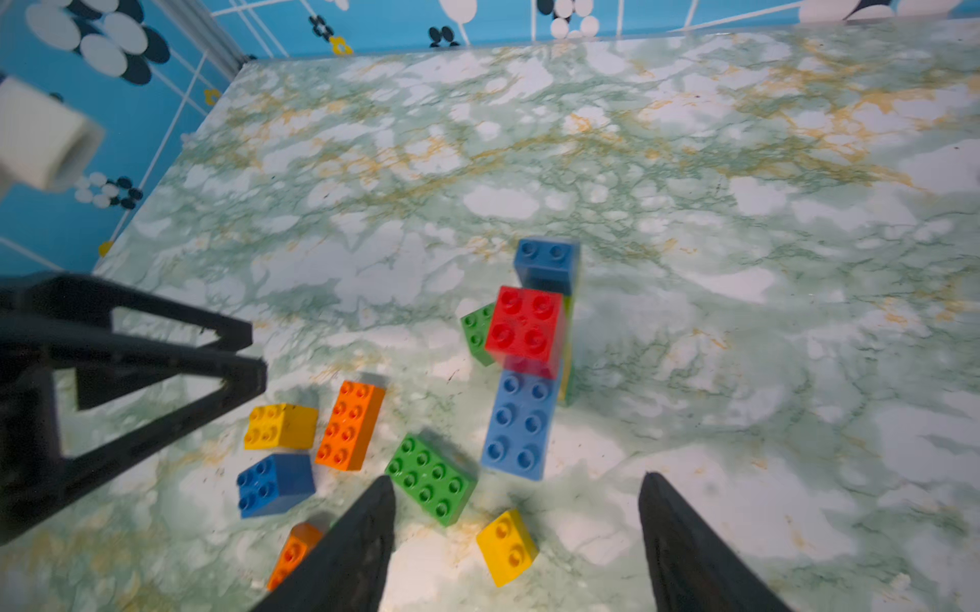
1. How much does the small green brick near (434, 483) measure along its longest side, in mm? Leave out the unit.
64
